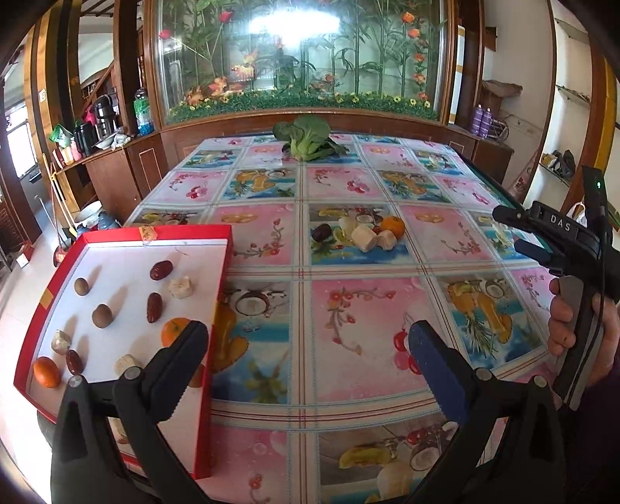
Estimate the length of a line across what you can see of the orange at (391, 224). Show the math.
Actual size: about 3.3 cm
Endpoints: (382, 219), (405, 232)
Apparent size = sqrt((405 - 382)^2 + (232 - 219)^2) = 26 px
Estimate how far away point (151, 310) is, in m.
0.19
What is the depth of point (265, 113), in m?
1.10
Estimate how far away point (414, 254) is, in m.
0.27
